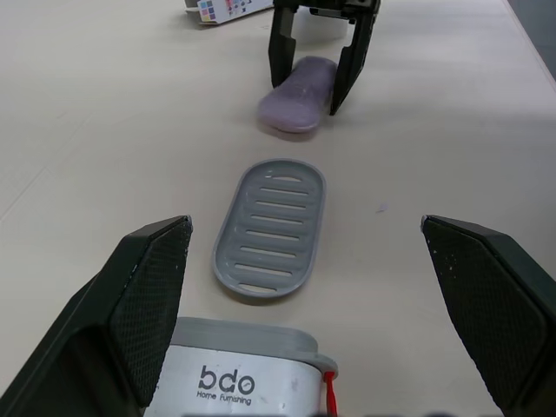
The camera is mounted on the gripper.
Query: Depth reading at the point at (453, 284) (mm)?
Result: 87 mm
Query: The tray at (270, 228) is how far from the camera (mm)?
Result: 202 mm
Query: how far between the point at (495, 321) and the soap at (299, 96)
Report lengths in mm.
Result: 225 mm
